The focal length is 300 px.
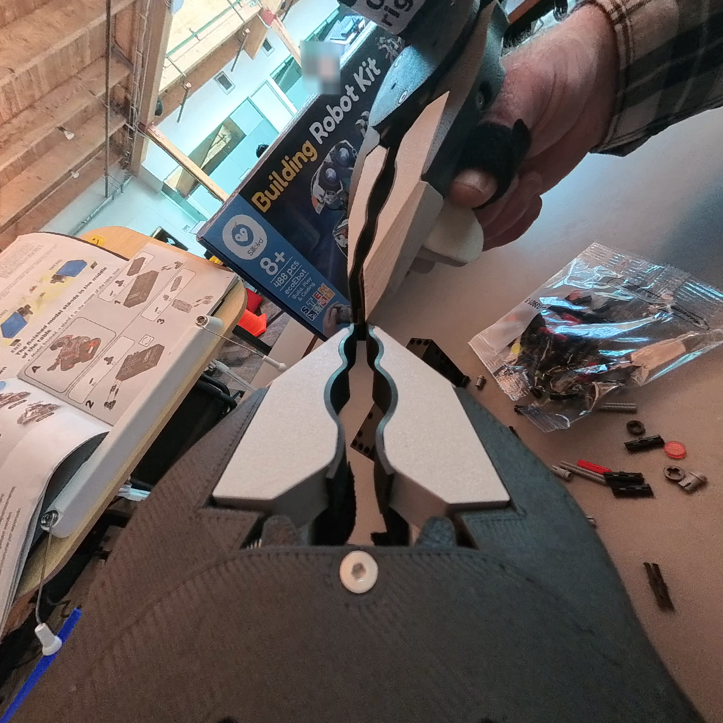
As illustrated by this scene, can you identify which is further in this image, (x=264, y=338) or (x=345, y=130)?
(x=264, y=338)

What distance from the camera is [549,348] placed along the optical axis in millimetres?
214

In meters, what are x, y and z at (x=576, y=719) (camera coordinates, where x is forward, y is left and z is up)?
(0.036, -0.026, -0.043)

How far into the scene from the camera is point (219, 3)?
4.88m

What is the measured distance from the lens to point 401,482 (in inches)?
2.67

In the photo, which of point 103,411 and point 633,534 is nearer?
point 633,534

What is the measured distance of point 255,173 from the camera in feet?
1.03

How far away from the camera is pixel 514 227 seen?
0.20 meters

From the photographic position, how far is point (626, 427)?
0.17 metres

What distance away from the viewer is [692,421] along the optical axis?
15.8 cm

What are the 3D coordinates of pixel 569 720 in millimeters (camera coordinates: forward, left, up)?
(36, -25, -43)

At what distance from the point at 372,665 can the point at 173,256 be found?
0.41 m

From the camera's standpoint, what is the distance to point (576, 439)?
18.8cm

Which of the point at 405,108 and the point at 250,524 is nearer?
the point at 250,524

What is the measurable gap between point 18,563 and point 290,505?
0.30 metres

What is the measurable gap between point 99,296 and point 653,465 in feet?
1.57

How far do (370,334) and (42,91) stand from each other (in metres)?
6.37

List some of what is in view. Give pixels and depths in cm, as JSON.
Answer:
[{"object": "opened parts bag", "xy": [595, 348], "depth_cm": 19.3}]
